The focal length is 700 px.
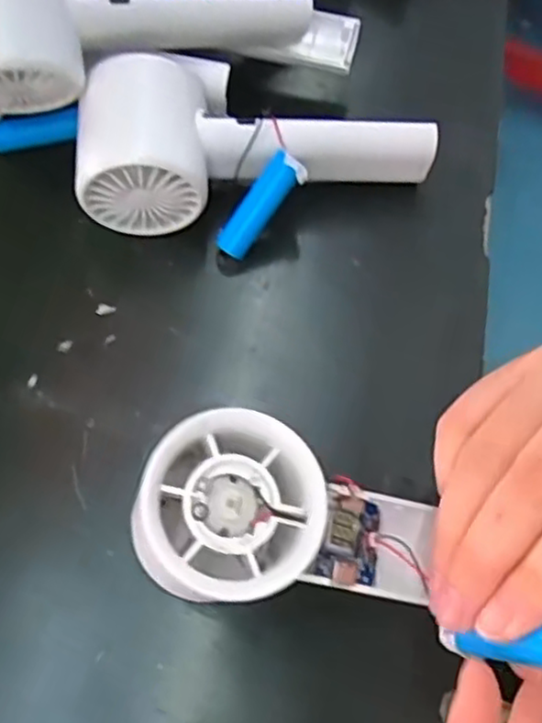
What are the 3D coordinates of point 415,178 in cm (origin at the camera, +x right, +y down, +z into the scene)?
(6.8, -8.6, 32.6)

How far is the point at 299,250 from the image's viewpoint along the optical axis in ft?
1.050

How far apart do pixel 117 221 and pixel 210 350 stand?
0.073 meters

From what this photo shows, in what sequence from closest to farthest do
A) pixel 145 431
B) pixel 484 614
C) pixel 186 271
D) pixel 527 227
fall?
pixel 484 614 → pixel 145 431 → pixel 186 271 → pixel 527 227

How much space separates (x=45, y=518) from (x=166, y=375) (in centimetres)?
7.4

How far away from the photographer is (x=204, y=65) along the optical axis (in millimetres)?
310

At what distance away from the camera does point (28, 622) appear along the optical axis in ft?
0.835

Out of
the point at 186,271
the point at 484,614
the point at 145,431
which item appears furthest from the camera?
the point at 186,271

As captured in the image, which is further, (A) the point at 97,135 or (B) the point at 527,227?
(B) the point at 527,227

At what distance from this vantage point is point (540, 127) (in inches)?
52.84

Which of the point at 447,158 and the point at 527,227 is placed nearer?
the point at 447,158

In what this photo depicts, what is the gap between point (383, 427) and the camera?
28.7 cm

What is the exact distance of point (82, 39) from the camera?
11.36 inches

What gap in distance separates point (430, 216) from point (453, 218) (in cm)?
1.1

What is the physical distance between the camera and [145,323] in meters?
0.303

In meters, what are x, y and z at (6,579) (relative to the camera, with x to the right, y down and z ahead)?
(-0.098, 0.081, 0.259)

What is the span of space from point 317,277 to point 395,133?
0.072 metres

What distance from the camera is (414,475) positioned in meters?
0.279

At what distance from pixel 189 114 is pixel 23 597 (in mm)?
204

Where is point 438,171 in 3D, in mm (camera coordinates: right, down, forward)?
(81, -92, 336)

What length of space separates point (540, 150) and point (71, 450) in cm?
134.5

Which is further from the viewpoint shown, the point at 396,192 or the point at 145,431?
the point at 396,192

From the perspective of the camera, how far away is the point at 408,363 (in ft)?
0.987
